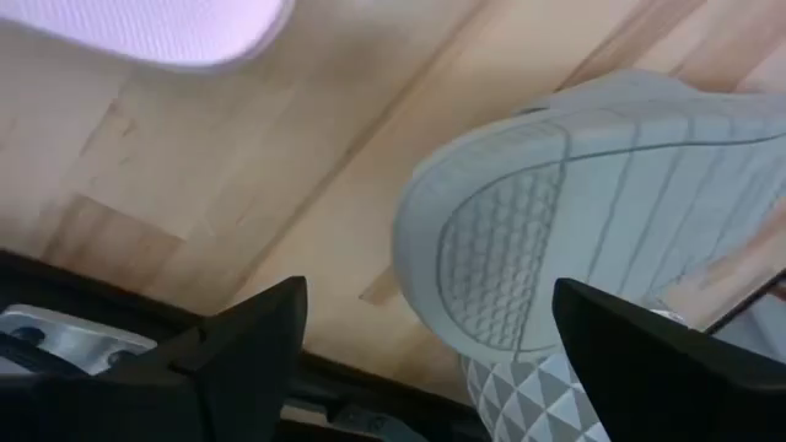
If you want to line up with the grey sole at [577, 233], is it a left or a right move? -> right
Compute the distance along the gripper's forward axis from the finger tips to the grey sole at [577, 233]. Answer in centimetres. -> 2.3
